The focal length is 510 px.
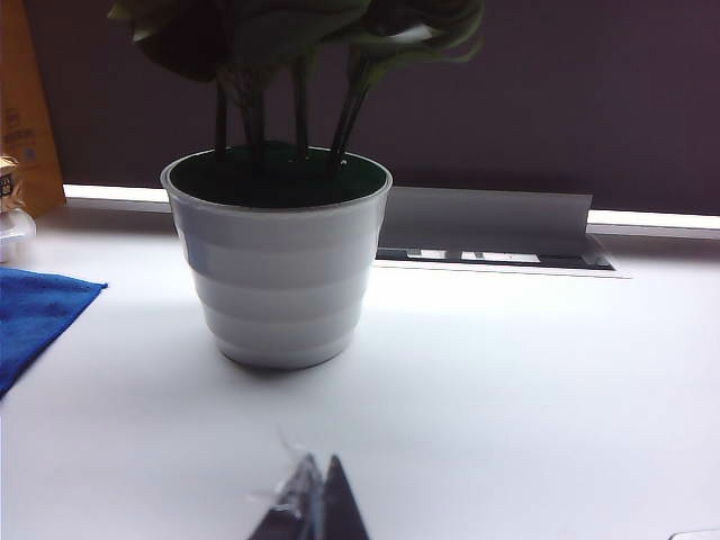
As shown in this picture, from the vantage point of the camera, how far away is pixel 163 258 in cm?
54.2

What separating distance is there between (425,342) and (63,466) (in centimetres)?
25.9

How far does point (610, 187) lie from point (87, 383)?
0.605 meters

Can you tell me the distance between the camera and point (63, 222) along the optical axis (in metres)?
0.619

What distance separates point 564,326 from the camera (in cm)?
44.7

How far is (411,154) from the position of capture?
636mm

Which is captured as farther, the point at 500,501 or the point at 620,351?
the point at 620,351

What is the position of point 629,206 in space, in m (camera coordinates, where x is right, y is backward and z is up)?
(0.332, -0.656, 0.083)

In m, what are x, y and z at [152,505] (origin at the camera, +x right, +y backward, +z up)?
(-0.115, -0.272, -0.124)

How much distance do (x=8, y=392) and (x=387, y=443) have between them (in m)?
0.259

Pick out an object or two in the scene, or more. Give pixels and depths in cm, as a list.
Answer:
- blue cloth (34, 322): 41.7 cm
- plant pot (277, 270): 32.4 cm

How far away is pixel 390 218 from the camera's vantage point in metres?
0.624

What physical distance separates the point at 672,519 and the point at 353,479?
174 millimetres

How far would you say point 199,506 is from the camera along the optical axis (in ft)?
0.893

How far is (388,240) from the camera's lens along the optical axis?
1.968 ft

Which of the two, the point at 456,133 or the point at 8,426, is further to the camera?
the point at 456,133

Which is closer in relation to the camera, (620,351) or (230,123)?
(620,351)

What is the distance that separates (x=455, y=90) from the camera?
1.971 ft
